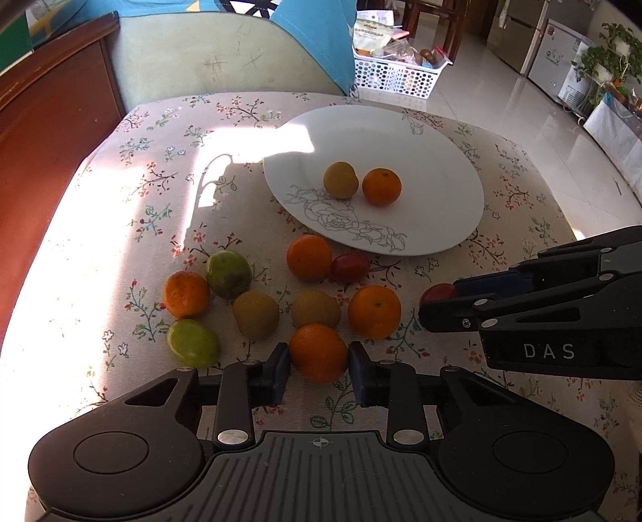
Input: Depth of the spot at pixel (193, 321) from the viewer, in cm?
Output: Looks like 16.4 centimeters.
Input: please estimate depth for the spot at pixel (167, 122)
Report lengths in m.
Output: 0.292 meters or so.
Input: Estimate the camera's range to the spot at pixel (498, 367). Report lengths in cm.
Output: Approximately 9.9 centimeters.
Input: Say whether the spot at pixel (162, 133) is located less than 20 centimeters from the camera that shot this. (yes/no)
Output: No
